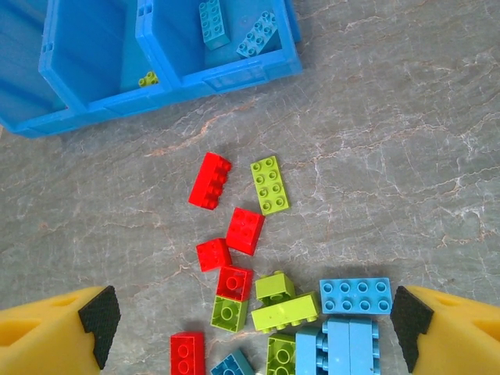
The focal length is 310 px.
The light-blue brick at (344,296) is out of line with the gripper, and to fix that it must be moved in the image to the left.
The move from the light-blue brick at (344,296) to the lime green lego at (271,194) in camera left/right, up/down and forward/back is 6.6 cm left, 9.4 cm up and 5.8 cm forward.
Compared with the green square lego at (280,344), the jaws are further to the left in the image.
